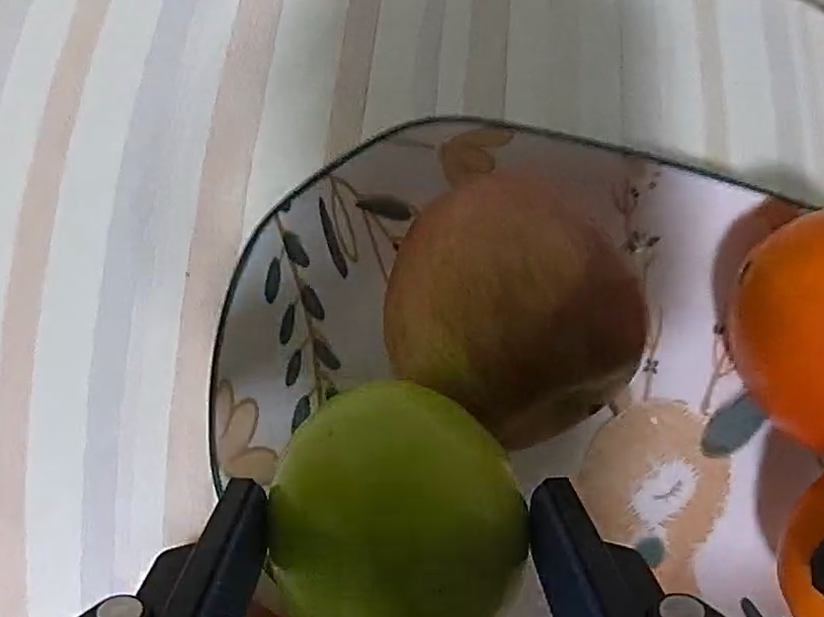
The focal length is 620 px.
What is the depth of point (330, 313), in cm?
17.2
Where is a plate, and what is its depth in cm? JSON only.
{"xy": [280, 288], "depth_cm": 16.2}
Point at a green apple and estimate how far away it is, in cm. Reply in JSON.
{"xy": [396, 521], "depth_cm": 10.4}
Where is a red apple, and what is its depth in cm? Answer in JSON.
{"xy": [513, 304], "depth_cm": 12.1}
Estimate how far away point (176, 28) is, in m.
0.183
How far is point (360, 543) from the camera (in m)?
0.104
